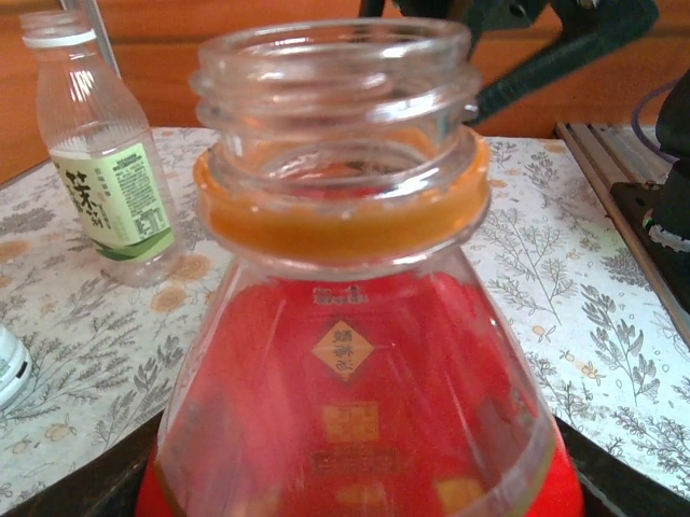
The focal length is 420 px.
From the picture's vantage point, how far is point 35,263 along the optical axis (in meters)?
0.388

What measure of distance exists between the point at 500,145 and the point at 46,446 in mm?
568

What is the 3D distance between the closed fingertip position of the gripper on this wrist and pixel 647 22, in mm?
149

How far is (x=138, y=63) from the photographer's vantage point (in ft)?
2.247

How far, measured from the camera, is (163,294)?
1.134ft

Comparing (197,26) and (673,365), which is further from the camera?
(197,26)

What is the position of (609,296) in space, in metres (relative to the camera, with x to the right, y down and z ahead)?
(0.205, 0.030, 0.323)

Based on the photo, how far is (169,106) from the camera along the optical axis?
28.21 inches

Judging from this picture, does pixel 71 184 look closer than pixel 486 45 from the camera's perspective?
Yes

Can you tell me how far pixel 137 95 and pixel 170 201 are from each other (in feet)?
1.594

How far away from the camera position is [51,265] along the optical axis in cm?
38.4

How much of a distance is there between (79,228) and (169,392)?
0.264 meters

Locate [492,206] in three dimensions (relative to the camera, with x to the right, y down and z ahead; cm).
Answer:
(15.2, -5.3, 43.6)

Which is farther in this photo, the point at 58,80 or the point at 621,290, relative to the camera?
the point at 621,290

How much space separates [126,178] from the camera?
299 mm

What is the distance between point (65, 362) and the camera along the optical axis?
0.289 m

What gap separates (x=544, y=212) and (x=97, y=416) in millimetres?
420

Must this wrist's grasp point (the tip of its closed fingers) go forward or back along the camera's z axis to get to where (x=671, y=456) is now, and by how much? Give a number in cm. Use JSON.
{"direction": "forward", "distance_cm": 12.7}

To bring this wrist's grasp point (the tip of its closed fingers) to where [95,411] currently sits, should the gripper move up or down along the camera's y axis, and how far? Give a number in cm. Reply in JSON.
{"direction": "down", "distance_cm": 6.2}

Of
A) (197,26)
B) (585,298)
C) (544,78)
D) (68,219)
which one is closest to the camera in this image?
(544,78)

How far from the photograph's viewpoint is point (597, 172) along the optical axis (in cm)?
49.2

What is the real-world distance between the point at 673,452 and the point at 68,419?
1.134ft

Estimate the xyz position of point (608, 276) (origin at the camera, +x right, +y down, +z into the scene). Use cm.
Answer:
(21.6, 1.5, 34.3)

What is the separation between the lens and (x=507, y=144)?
1.877 feet

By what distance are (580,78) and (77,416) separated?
0.690 meters

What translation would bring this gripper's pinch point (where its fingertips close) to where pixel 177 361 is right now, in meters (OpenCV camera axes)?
(-0.117, 0.038, 0.192)

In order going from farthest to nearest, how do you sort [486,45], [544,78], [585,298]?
[486,45] → [585,298] → [544,78]
